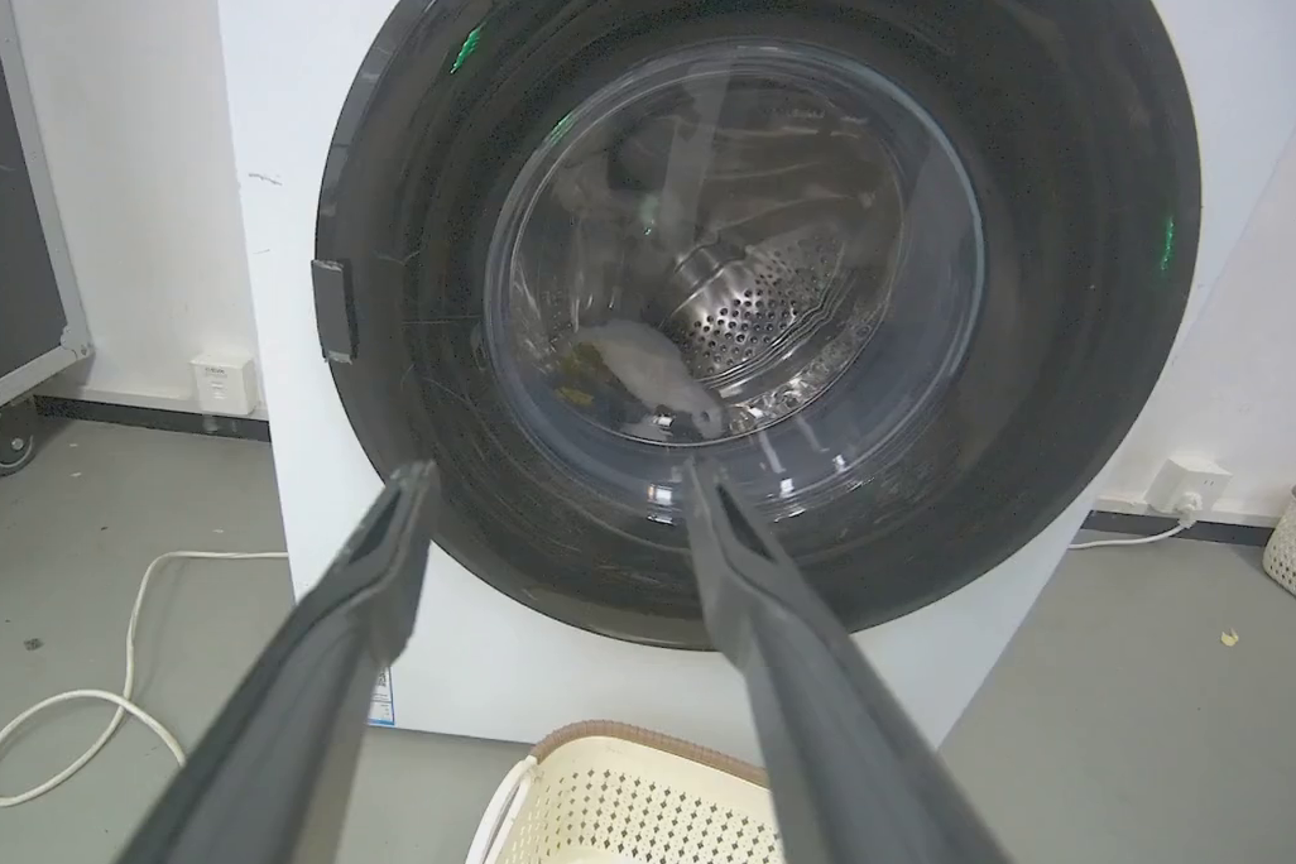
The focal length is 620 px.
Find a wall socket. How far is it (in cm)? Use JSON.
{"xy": [1191, 475], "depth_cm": 98.7}
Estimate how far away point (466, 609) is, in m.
0.53
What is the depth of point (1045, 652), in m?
0.81
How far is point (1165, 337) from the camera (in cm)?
32.3
